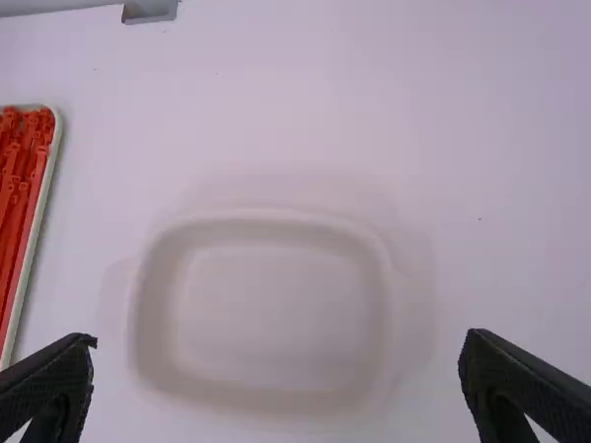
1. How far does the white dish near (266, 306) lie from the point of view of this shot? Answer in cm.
It's roughly 30.4 centimetres from the lens.
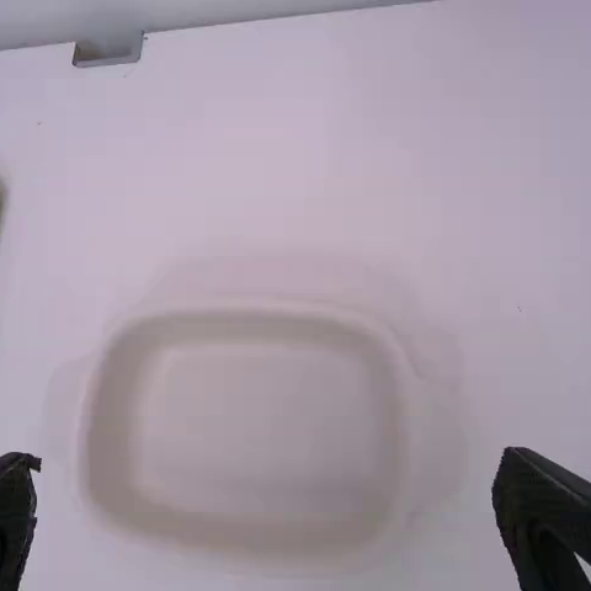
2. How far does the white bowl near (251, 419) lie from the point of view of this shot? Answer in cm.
It's roughly 30.4 centimetres from the lens.
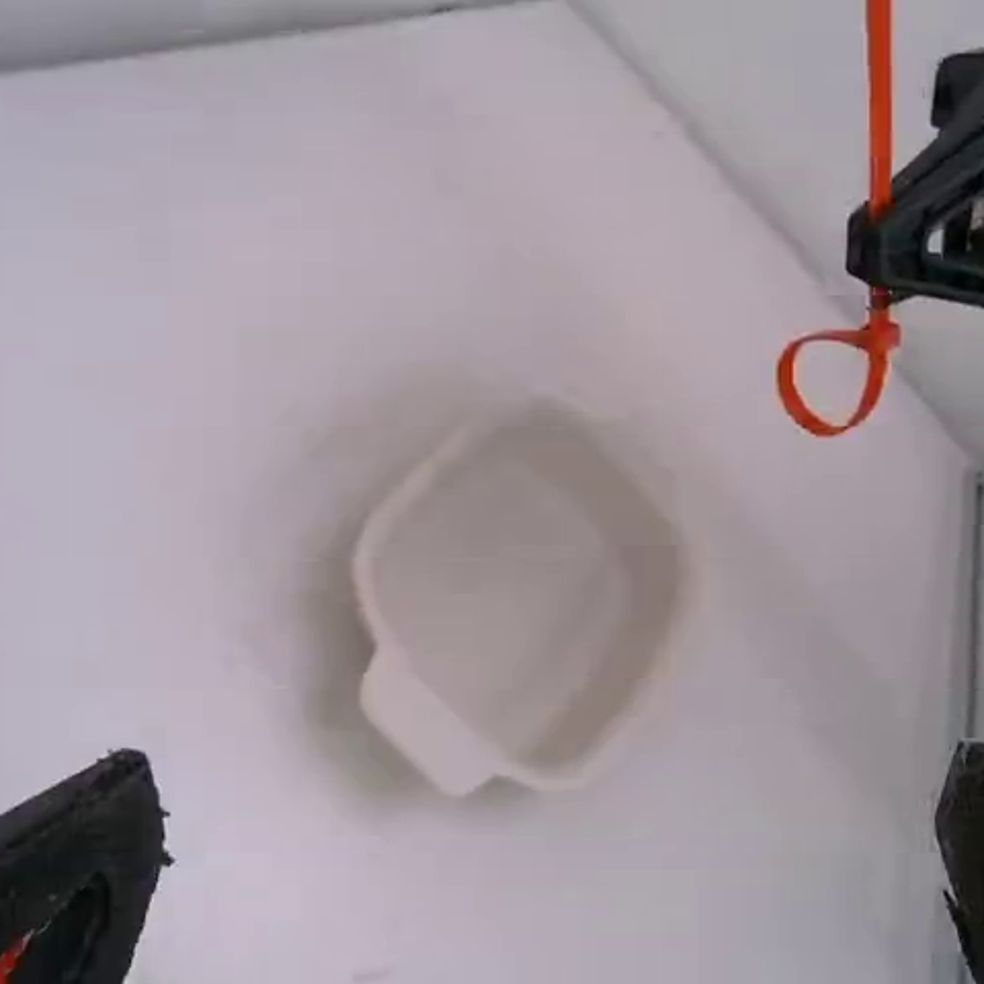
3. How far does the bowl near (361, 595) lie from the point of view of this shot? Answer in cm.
It's roughly 29.8 centimetres from the lens.
